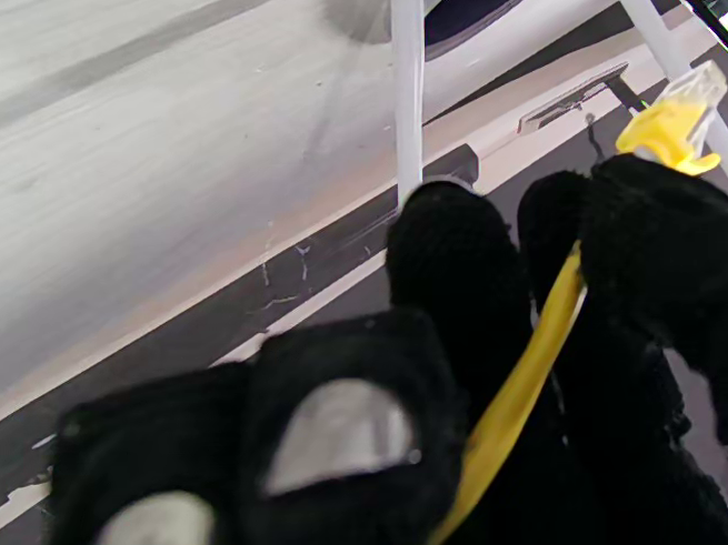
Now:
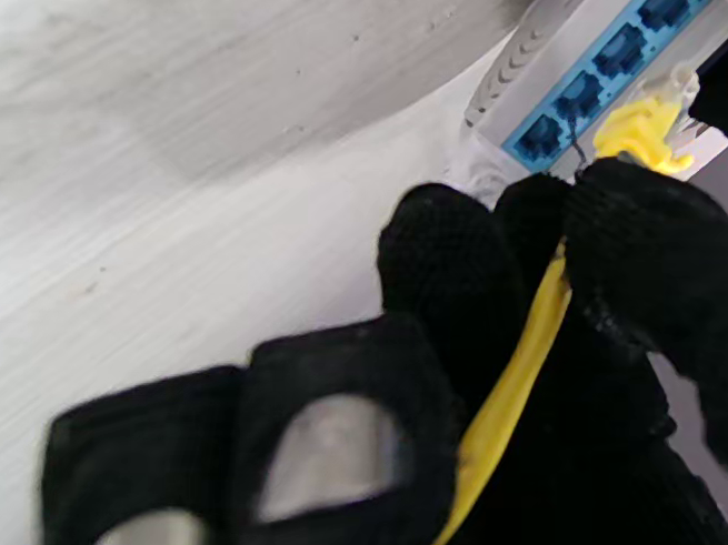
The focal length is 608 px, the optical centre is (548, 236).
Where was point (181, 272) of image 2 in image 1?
[47, 91]
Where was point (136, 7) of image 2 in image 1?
out of view
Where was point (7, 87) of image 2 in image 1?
out of view
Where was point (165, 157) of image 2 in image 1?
out of view
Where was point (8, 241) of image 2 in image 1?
out of view
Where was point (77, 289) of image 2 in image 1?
out of view
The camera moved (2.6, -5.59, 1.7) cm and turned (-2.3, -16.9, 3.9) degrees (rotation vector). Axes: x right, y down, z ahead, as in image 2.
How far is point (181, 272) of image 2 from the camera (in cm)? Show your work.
Same point in image 1: (47, 91)
Lens distortion: small
With the camera's turn undone = (47, 91) rotated by (2.3, 16.9, -3.9) degrees = (285, 115)
Parallax in y = 115 - 272 = -157 px
Pixels from centre = 115 - 236 = -121 px
Depth = (focal length · move down - pixels from centre · move ahead) / parallax = (608 · (-5.59) - (-121) · 1.7) / (-157) = (-3398.72 - (-205.7)) / (-157) = -3193.02 / (-157) = 20.3 cm
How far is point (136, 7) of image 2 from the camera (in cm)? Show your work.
Same point in image 1: out of view, so can't triangulate
Depth ≈ 11.0 cm
